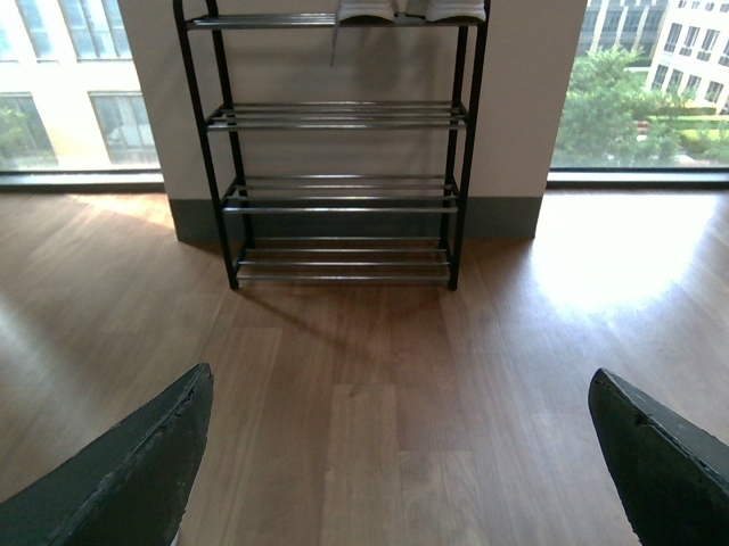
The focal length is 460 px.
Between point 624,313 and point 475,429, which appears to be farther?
point 624,313

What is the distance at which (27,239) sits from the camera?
3.949 ft

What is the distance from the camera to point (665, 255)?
1.089 meters

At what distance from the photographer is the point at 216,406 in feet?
2.417

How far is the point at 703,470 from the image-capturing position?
6.9cm

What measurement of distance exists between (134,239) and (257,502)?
0.854 meters

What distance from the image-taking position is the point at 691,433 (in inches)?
3.00

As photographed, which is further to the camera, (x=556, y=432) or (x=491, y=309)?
(x=491, y=309)

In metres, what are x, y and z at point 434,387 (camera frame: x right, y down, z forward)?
(0.116, 0.182, 0.759)

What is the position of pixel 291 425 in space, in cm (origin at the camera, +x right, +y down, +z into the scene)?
(-11.5, 22.9, 70.3)

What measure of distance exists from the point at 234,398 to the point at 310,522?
0.819ft

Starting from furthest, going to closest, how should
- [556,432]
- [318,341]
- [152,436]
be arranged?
1. [318,341]
2. [556,432]
3. [152,436]

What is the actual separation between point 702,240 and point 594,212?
0.267 meters

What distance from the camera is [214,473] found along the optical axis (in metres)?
0.640

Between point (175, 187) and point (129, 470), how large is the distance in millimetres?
1118

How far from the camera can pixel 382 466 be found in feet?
2.104

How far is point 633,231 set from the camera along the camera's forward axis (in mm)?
1193
